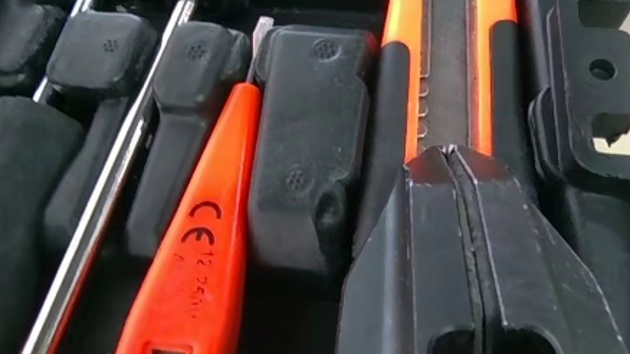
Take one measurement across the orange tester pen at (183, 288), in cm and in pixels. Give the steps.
True size ≈ 1.5 cm
Opposite edges: (145, 276), (242, 307)
Size in pixels = √((242 − 145)² + (307 − 276)²) = 102 px
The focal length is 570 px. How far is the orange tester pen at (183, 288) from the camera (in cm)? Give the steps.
Depth = focal length × true size / size in pixels = 570 × 1.5 / 102 = 8.4 cm
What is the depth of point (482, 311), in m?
0.059
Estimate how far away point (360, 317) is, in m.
0.062
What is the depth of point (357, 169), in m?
0.097
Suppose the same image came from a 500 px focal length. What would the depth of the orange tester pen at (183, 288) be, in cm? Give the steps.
Depth = focal length × true size / size in pixels = 500 × 1.5 / 102 = 7.4 cm
